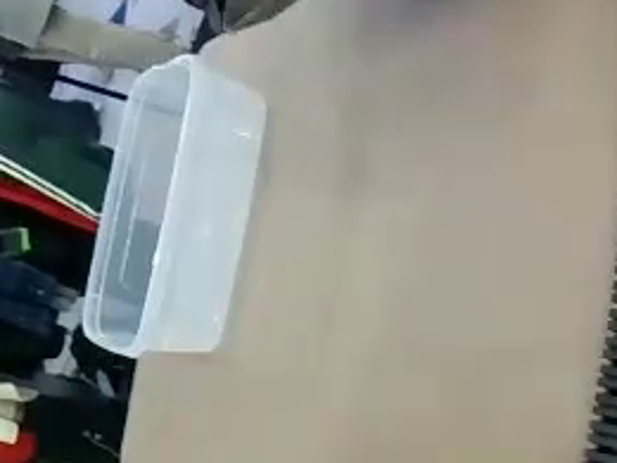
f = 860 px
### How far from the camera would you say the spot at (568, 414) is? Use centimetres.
Maybe 49.8 cm.

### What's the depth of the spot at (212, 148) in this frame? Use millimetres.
Close to 874 mm.

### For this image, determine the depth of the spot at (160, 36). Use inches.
Estimated at 140.9 in.

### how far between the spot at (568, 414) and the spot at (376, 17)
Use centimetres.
Around 43.3 cm, point to point.

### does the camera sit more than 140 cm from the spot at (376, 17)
no

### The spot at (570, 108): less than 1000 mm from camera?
yes

